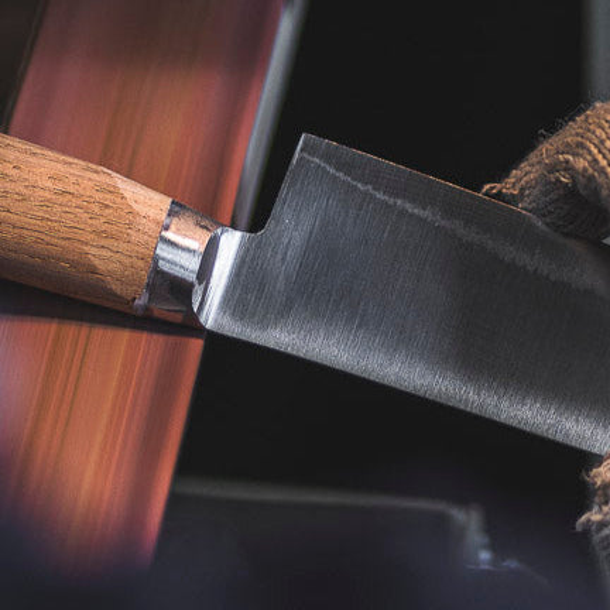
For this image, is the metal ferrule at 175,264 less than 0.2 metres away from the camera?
No

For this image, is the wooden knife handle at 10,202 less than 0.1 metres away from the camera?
No

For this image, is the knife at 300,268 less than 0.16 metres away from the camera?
No

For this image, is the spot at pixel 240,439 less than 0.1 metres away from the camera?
No

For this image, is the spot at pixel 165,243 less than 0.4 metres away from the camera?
Yes

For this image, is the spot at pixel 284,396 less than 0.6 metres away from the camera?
Yes

